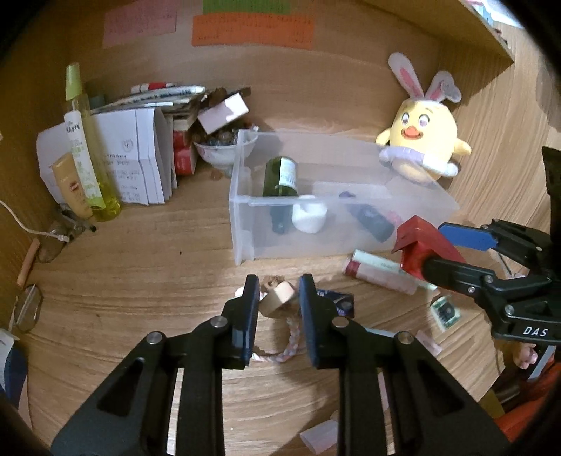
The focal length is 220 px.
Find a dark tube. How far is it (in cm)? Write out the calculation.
Position in the image: (372, 221)
Endpoints: (362, 226), (378, 210)
Size in pixels = sqrt((378 - 362)**2 + (226 - 210)**2) = 23 px
True size ~ 2.1 cm
Depth = focal length * true size / size in pixels = 220 * 2.1 / 23 = 20.1 cm
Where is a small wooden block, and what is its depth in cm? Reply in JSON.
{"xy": [279, 298], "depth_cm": 12.0}
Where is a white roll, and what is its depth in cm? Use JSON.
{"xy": [309, 218], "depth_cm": 17.6}
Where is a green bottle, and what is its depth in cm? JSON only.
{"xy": [281, 175], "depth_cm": 23.7}
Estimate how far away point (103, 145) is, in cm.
18.9
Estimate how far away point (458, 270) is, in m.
0.097
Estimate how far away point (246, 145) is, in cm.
27.4
